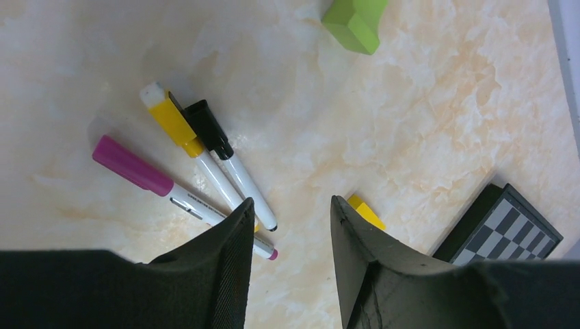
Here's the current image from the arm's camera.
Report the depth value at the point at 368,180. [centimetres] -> 24.4 centimetres
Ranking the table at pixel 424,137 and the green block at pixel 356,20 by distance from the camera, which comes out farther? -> The table
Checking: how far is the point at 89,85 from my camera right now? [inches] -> 5.2 inches
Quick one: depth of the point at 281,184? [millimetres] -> 205 millimetres
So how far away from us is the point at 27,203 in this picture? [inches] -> 5.6 inches
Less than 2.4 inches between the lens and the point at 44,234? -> No
